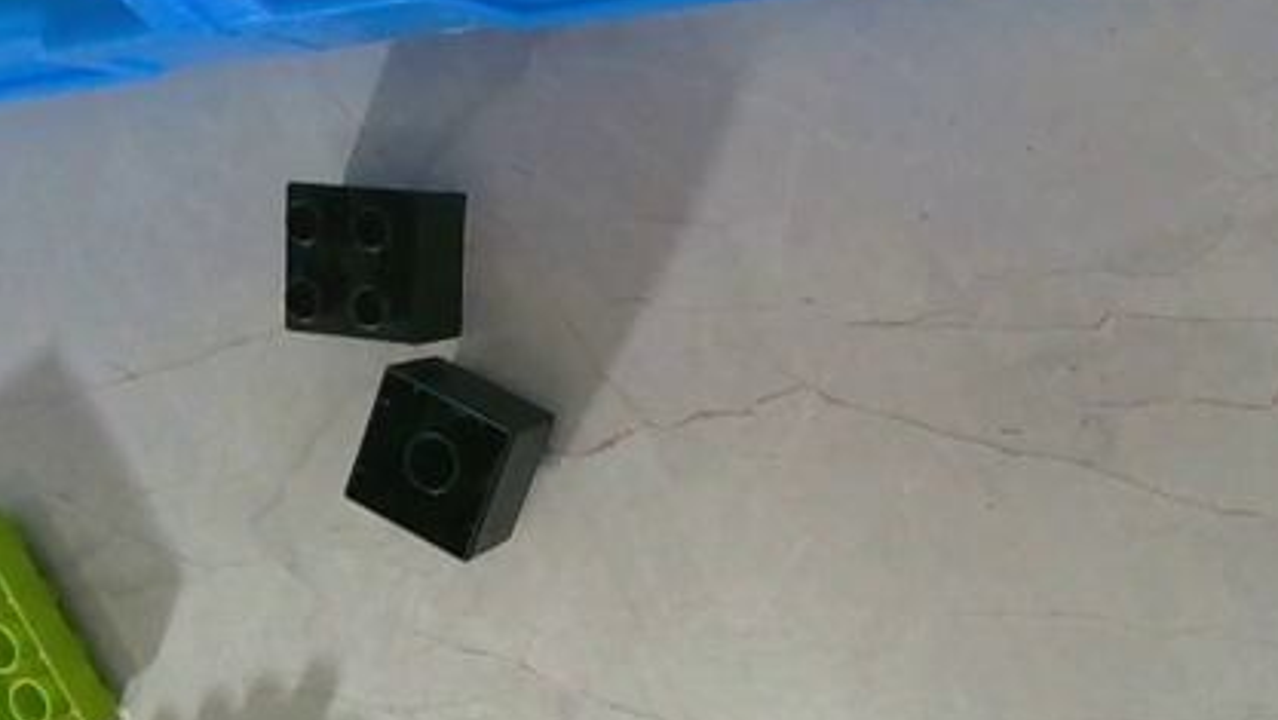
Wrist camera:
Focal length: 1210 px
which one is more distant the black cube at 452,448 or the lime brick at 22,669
In terms of distance to the camera, between the black cube at 452,448 and the lime brick at 22,669 the larger belongs to the lime brick.

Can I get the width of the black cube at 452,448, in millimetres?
Side to side, the width of the black cube at 452,448 is about 36 mm.

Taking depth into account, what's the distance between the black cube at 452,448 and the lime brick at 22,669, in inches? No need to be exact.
A string stretched from the black cube at 452,448 to the lime brick at 22,669 would measure 6 in.

